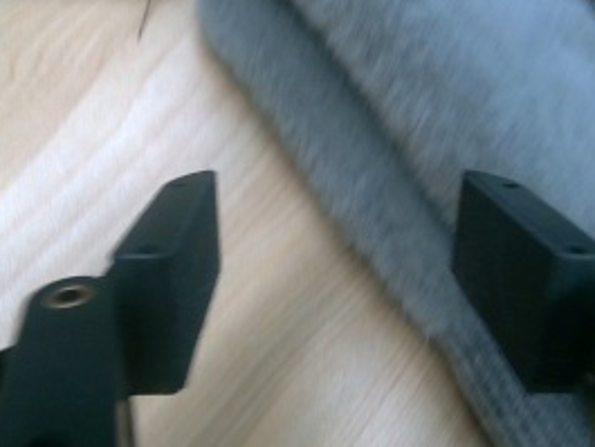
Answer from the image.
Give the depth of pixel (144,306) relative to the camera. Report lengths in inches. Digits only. 3.0
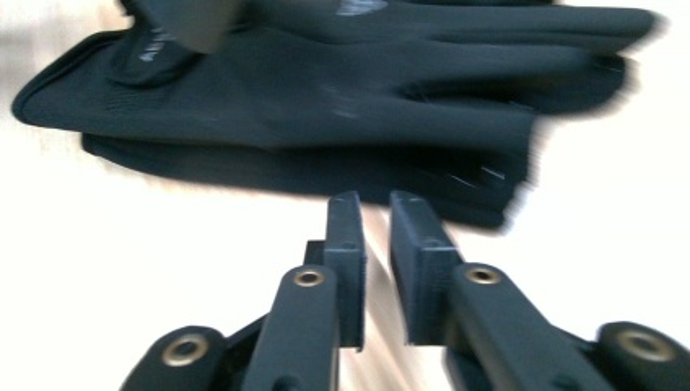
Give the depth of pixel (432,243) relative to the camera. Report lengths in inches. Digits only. 2.9
